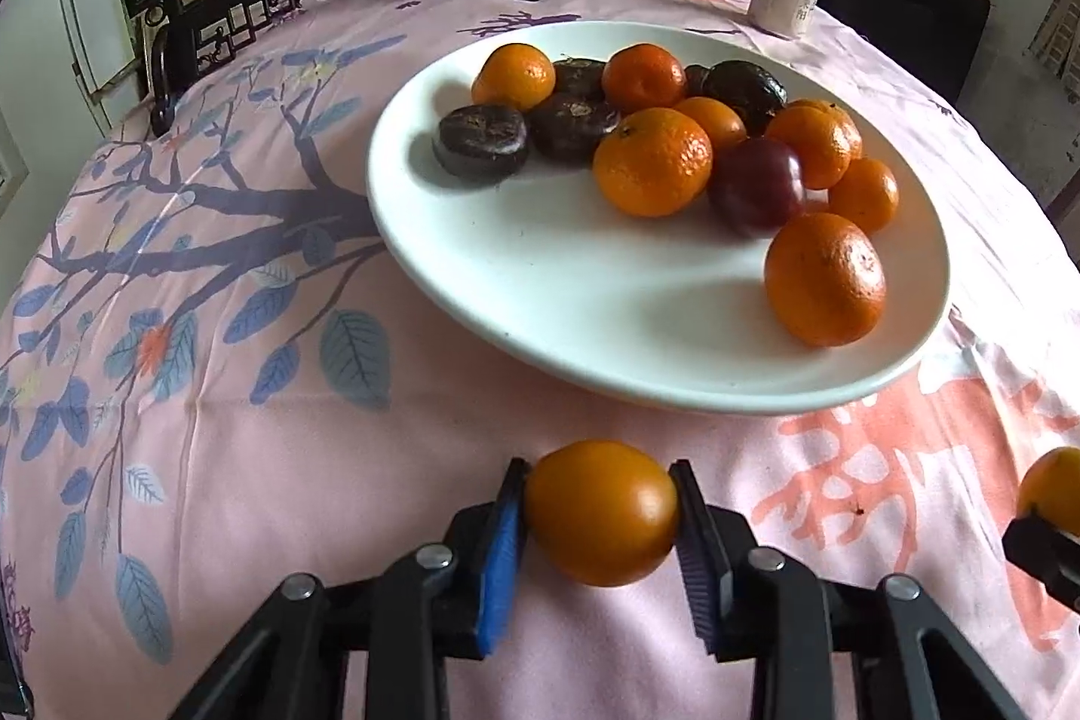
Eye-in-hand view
Prompt: If you cropped rows off the top of the photo one at a time, which of the dark fruit located at x=478, y=141 or the orange located at x=599, y=505 would disappear first?
Response: the dark fruit

Prompt: If a depth map placed the dark fruit located at x=478, y=141 at the distance where the orange located at x=599, y=505 really is, would the mapped distance for the dark fruit located at x=478, y=141 be too high or too low?
Response: too low

